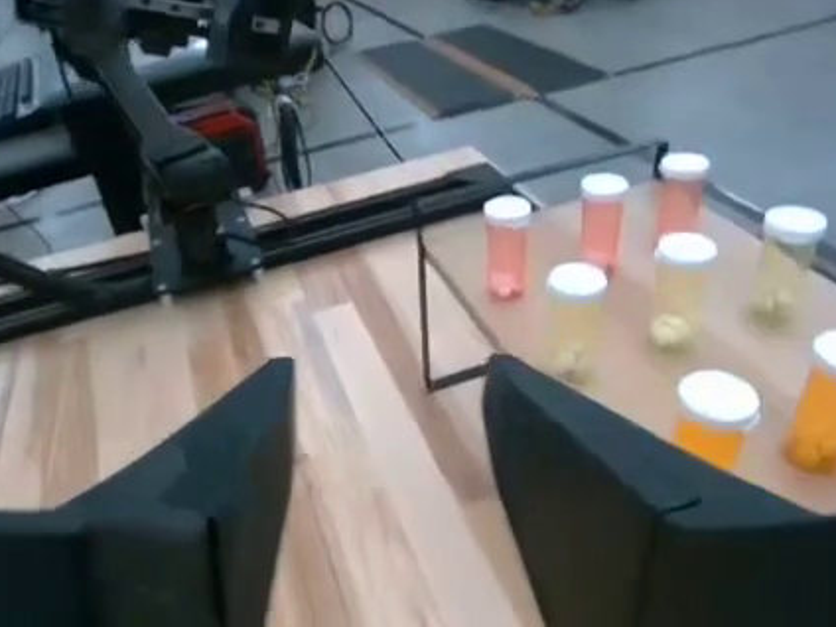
Operator: I need the distance from the fingertips to the pink bottle located at (509, 211). [mm] Leave out the unit.
Robot: 303
Operator: How far is the red-pink bottle located at (685, 166) from my fingertips? [mm] Leave out the unit.
Robot: 350
Operator: How much do I need to move up or down, in my own frame, to center the gripper on the white cap located at (720, 399)? [mm]
Robot: down: 71
Operator: Side of the white cap located at (720, 399) with respect to the end effector: left or right?
Robot: right
Operator: Along the approach direction, how far is the white cap located at (720, 399) past the fingertips? [mm] Leave out the unit.
Robot: 109
